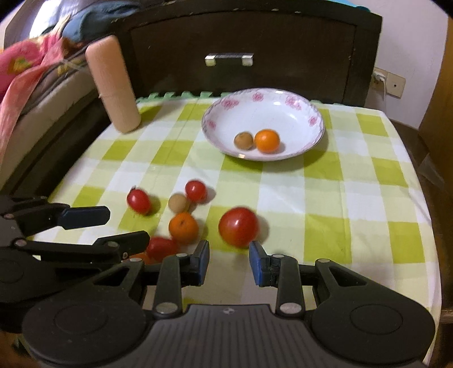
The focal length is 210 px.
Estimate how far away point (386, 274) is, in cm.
17.2
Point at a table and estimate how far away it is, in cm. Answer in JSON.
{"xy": [354, 198], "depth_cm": 23.4}
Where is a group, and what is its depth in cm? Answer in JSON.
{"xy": [139, 201], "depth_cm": 23.7}
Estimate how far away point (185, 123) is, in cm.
35.9
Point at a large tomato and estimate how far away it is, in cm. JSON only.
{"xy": [238, 226], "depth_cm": 19.4}
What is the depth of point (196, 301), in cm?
18.8
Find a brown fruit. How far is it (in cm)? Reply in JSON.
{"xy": [243, 141], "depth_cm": 27.7}
